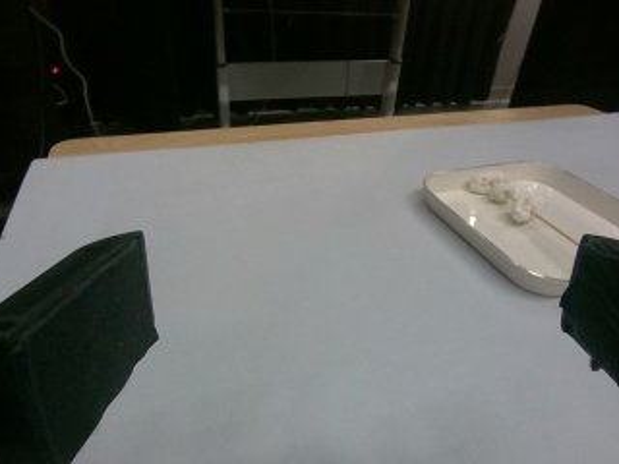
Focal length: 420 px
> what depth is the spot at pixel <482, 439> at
Roughly 18.5 centimetres from the viewpoint.
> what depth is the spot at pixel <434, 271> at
Roughly 28.1 centimetres from the viewpoint.
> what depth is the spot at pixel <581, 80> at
Roughly 127.3 centimetres from the viewpoint.
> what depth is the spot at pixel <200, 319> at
Roughly 23.6 centimetres from the viewpoint.
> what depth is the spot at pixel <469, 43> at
Roughly 235.3 centimetres from the viewpoint.
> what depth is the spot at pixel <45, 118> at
Roughly 130.8 centimetres from the viewpoint.
